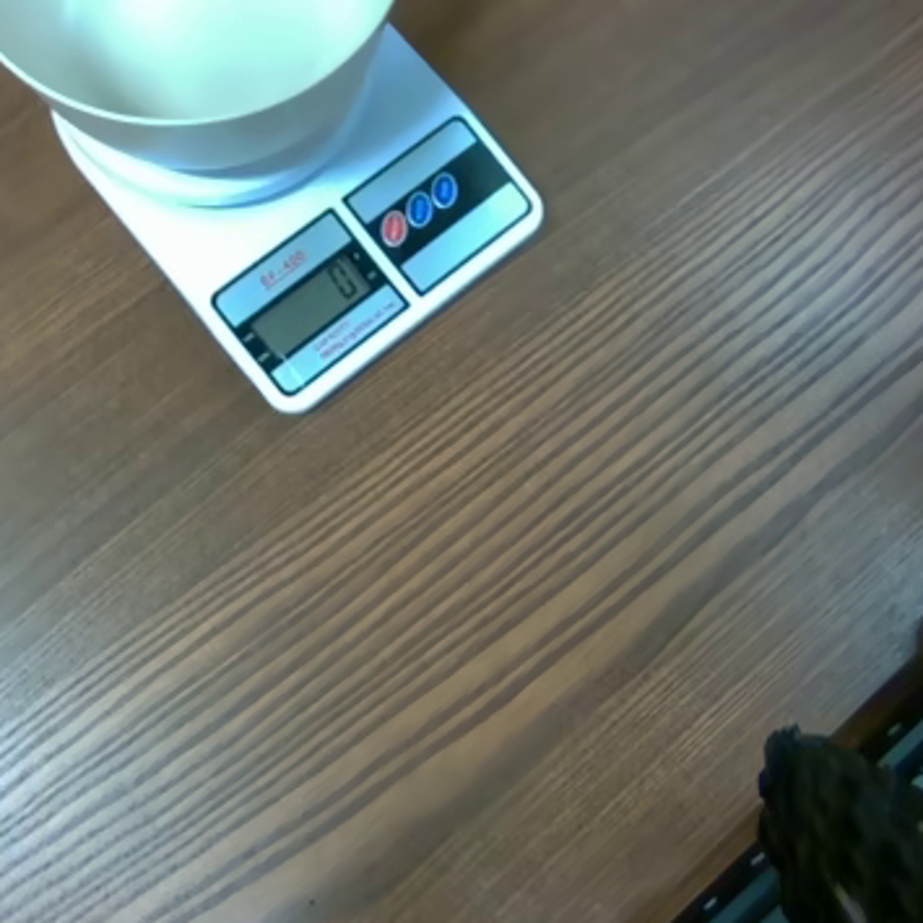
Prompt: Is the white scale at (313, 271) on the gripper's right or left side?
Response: left

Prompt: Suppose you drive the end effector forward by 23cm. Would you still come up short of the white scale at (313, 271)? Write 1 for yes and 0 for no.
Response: 1

